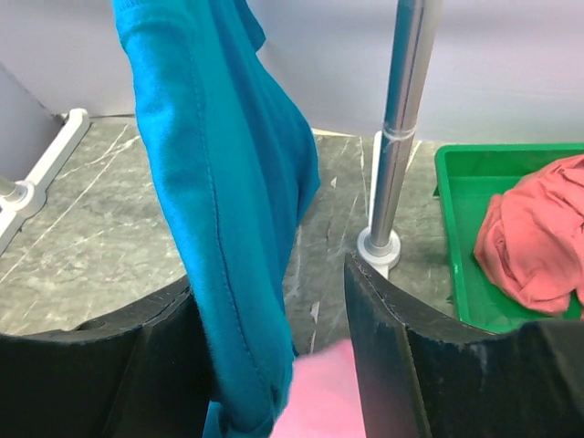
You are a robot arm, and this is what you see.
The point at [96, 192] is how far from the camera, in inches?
23.0 in

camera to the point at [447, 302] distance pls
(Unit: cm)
44.8 cm

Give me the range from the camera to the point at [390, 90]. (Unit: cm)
22.5 cm

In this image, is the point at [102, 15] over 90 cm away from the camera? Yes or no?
no

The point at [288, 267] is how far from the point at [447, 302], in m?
0.209 m

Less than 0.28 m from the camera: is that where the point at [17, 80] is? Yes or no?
no

